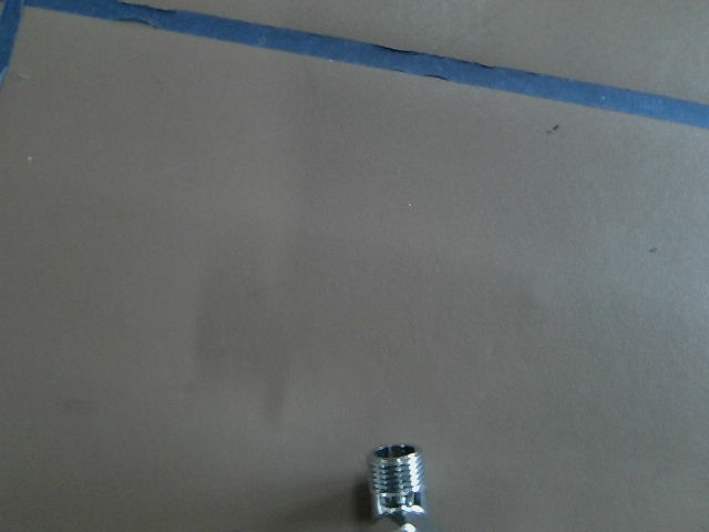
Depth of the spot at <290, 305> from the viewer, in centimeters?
roughly 21.5 centimeters
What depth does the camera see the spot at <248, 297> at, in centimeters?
roughly 21.6 centimeters
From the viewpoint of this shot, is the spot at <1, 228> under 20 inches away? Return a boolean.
true
